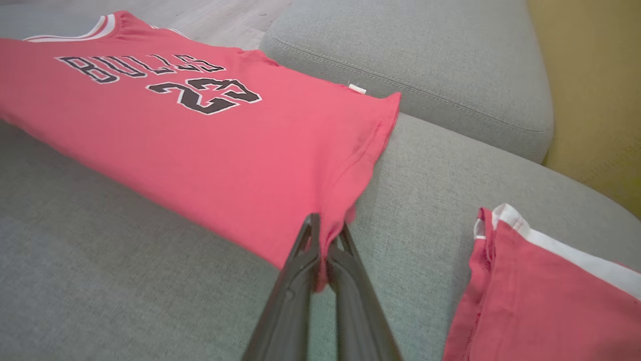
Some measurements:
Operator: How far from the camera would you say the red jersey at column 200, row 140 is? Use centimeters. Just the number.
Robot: 18.2
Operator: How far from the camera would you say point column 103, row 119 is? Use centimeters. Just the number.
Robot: 18.3
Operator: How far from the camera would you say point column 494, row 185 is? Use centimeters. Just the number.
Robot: 24.8
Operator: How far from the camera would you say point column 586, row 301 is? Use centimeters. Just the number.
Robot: 15.1
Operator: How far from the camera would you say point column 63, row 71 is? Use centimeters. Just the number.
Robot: 21.4
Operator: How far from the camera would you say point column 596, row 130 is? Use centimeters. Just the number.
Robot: 35.2
